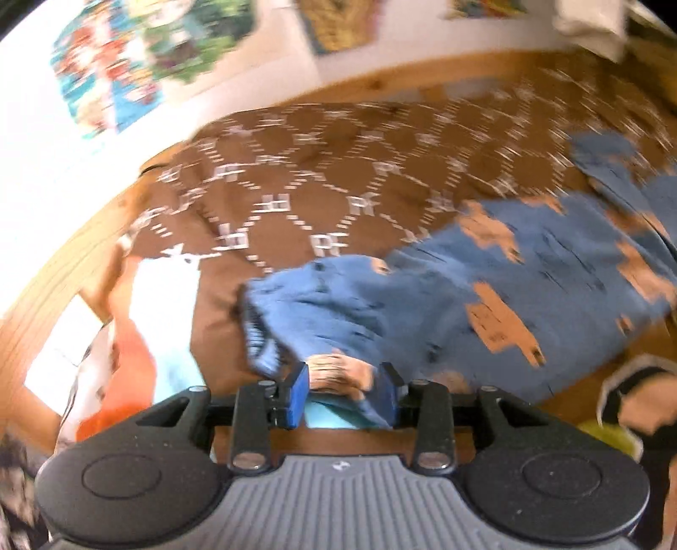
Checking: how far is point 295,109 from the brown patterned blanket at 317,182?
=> About 21.0 cm
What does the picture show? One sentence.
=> A robot gripper with its fingers around part of a crumpled blue cloth with orange-tan animal shapes, lying on a brown patterned blanket on a wooden-framed piece of furniture.
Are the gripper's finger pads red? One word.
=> Blue.
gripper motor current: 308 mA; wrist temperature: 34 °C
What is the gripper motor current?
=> It's 308 mA.
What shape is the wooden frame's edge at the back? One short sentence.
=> It is curved.
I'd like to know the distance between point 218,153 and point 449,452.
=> About 47.6 cm
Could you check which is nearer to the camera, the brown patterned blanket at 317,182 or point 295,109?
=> The brown patterned blanket at 317,182
